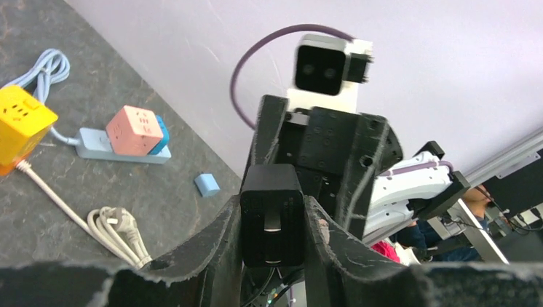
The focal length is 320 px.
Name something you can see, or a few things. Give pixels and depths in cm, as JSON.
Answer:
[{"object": "pink cube socket", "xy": [135, 131], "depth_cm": 50.0}, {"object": "yellow cube socket", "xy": [6, 129], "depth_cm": 34.9}]

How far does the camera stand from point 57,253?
0.387m

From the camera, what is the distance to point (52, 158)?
1.518 feet

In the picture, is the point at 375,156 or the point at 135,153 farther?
the point at 135,153

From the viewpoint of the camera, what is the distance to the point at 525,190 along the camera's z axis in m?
0.896

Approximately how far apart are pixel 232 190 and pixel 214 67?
308mm

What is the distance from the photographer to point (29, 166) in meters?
0.415

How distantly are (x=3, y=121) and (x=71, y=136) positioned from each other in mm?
172

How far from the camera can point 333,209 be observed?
237 mm

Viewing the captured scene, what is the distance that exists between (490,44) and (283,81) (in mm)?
461

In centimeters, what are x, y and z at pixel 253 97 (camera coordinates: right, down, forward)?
(-4.5, -14.2, 79.8)

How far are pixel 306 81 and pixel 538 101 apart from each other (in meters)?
0.721

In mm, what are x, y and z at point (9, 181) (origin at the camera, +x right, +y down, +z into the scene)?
(-330, 35, 396)

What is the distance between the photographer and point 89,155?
50.3 centimetres

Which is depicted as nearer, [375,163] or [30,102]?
[375,163]

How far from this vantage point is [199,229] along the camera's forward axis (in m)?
0.600

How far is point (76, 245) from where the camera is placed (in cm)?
40.9

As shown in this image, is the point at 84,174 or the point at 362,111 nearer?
the point at 84,174
